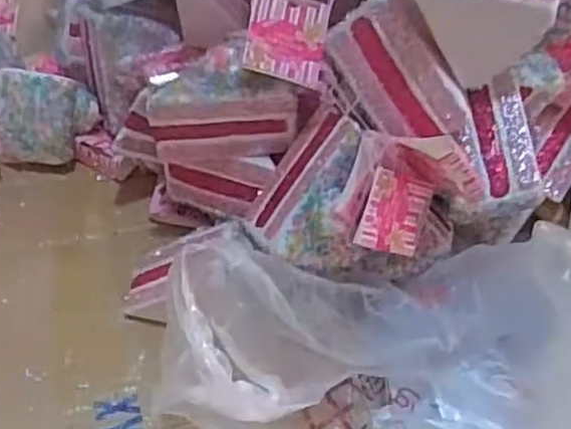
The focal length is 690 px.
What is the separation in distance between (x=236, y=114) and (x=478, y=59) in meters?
0.144

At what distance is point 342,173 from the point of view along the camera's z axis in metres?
0.405

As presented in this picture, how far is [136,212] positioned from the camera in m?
0.514

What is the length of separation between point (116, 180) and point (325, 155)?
0.197 m

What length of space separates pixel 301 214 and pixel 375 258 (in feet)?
0.257

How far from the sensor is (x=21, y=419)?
0.412 m

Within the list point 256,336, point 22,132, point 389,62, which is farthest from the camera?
point 22,132

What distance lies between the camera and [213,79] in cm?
41.9

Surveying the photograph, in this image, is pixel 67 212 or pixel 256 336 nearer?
pixel 256 336

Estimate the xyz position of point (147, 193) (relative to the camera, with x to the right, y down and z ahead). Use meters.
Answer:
(-0.105, -0.014, 0.526)

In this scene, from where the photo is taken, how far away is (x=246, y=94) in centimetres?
42.2

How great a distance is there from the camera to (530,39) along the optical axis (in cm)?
39.9

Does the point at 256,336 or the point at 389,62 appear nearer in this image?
the point at 256,336

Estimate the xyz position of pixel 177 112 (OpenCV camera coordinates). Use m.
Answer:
(-0.065, -0.059, 0.423)

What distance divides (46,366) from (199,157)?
16.7 centimetres

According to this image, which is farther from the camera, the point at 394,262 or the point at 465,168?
the point at 394,262

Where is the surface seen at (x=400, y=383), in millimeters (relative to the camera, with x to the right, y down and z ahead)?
(75, 111, 443)

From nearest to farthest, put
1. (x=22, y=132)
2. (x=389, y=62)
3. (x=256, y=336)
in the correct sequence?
(x=256, y=336)
(x=389, y=62)
(x=22, y=132)

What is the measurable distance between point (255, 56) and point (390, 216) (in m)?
0.119

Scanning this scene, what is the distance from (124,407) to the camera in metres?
0.421

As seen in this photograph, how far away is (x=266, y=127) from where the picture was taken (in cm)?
43.9

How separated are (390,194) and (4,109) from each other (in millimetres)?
287

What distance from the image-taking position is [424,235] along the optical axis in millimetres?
439
